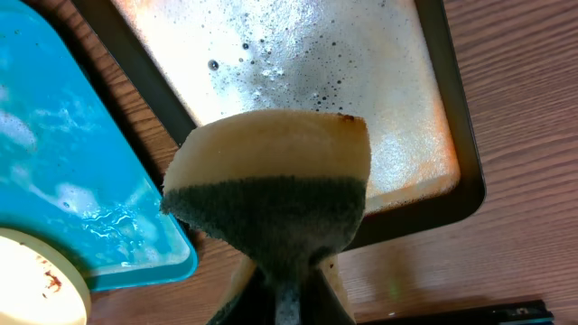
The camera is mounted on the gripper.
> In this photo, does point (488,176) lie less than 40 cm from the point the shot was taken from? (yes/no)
yes
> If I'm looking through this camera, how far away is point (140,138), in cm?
26.4 cm
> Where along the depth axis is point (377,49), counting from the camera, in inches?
7.6 in
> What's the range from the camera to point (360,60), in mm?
199 mm
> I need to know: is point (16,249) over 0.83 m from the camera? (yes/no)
no
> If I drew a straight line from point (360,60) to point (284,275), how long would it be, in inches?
6.7 in
